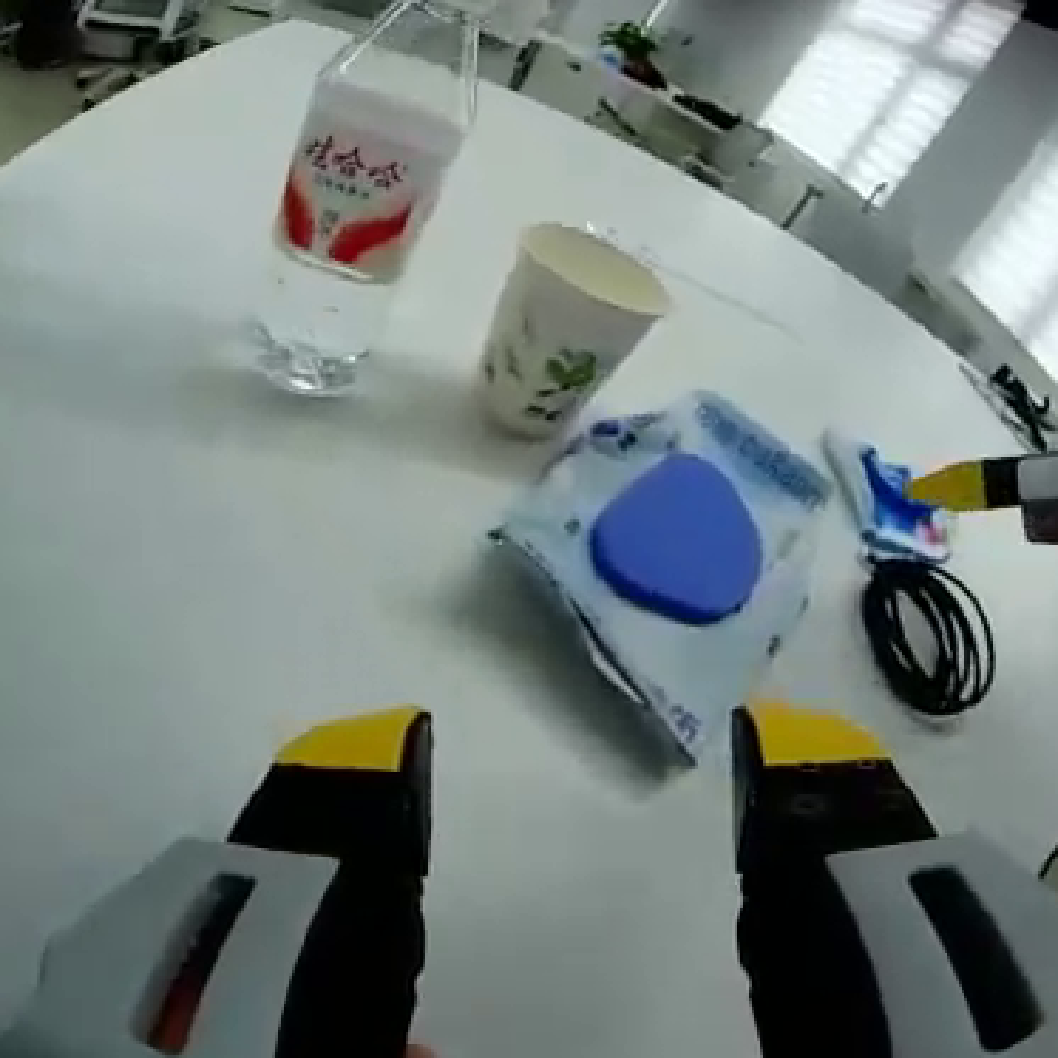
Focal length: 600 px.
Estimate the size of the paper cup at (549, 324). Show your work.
Physical size ≈ 9.5 cm
Edges: (483, 404), (614, 248)
Size in the image = √((614 − 483)² + (404 − 248)²) = 204 px
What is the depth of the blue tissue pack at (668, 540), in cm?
27.0
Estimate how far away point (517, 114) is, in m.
0.798
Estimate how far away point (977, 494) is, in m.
0.273
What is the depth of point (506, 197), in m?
0.499
